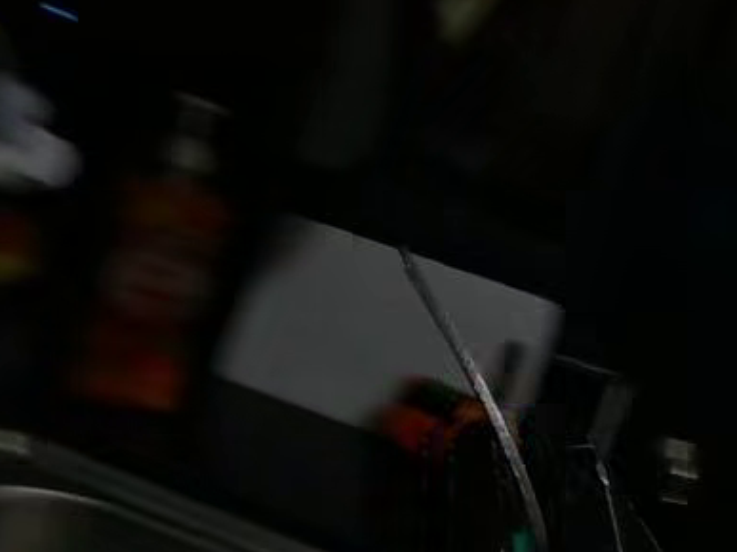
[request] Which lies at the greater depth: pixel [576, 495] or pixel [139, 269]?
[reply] pixel [139, 269]
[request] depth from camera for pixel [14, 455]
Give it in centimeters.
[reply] 58.2 cm
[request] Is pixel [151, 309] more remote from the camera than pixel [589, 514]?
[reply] yes
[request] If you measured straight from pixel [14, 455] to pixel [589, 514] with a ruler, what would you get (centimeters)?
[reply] 58.4 cm
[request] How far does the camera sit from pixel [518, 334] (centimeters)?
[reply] 69.1 cm
